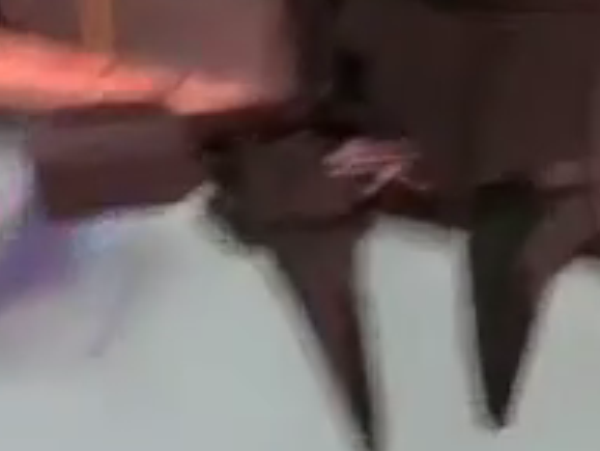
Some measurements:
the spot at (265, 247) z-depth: 24 cm
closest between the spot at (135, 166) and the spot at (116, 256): The spot at (135, 166)
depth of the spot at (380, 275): 65 cm
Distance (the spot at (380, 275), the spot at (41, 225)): 20 cm
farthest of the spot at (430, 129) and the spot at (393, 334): The spot at (393, 334)
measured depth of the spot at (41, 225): 65 cm
